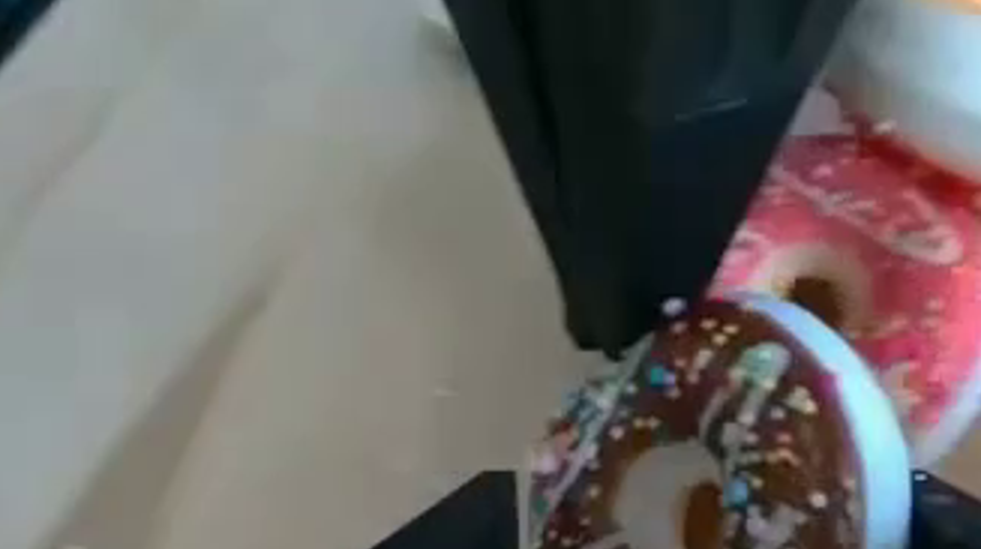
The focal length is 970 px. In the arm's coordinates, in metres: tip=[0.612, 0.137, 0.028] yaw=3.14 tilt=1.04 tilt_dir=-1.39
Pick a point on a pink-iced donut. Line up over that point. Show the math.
Pink-iced donut: at (853, 247)
Spot straight below the gripper: (708, 508)
Gap right in the picture ~ 0.021 m
Gap up in the picture ~ 0.036 m
Picture right, in the arm's axes = (cos(yaw), sin(yaw)) = (cos(3.14), sin(3.14)) = (-1.000, 0.002)
Picture up, in the arm's axes = (-sin(yaw), cos(yaw)) = (-0.002, -1.000)
Move = gap right * picture right + gap up * picture up = 0.021 * (-1.000, 0.002) + 0.036 * (-0.002, -1.000) = (-0.021, -0.036) m
Target = tip + move = (0.612, 0.137) + (-0.021, -0.036) = (0.591, 0.101) m
Distance to move = sqrt((-0.021)**2 + (-0.036)**2) = 0.042 m
Lined up before the move (within 0.02 m)? 0.042 >= 0.02, so no
